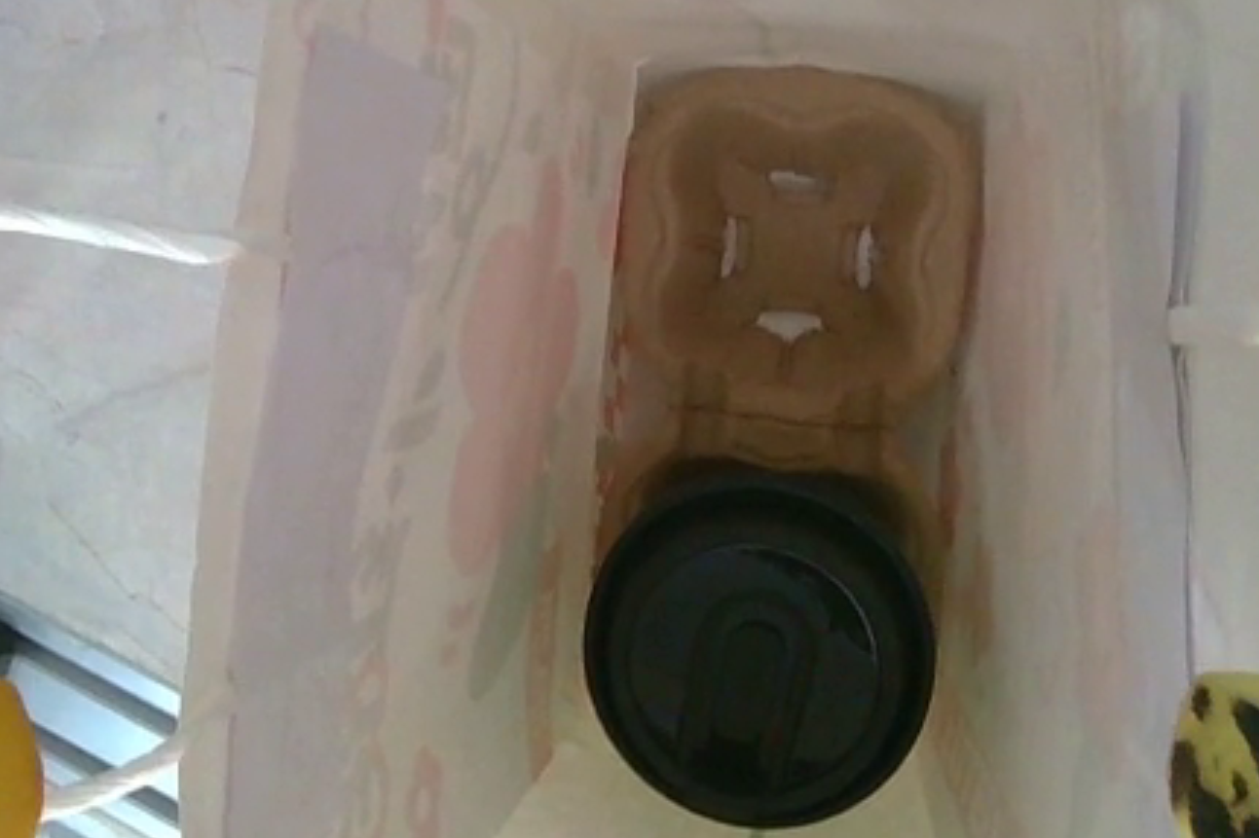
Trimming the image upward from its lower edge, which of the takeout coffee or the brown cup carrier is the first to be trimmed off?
the takeout coffee

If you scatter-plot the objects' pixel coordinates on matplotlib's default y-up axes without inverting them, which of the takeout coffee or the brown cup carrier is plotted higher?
the takeout coffee

